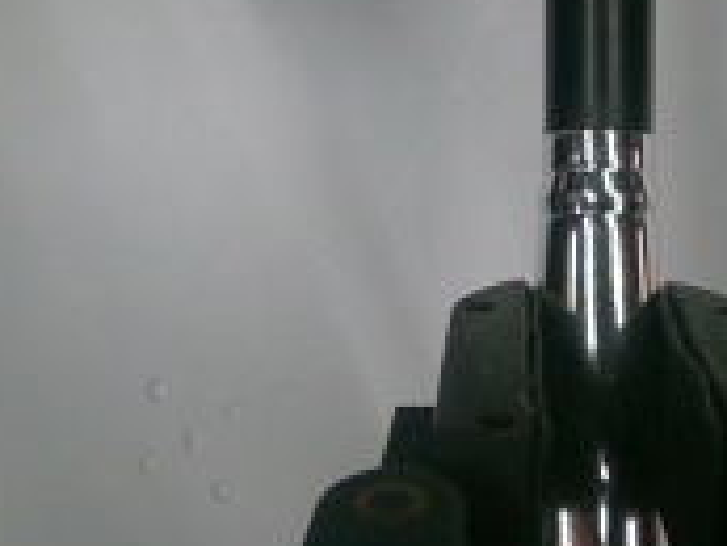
The camera is separated from the surface at [275, 245] by 18 cm.
The surface at [607, 165] sits 9 cm from the camera.
Along the camera's viewing axis, the surface at [695, 338] is 9 cm out.
The distance separating the surface at [69, 199] and the surface at [624, 363] is roughly 12 cm.
From the lens, the surface at [632, 396] is about 9 cm away.
The surface at [338, 308] appears at a camera distance of 18 cm.
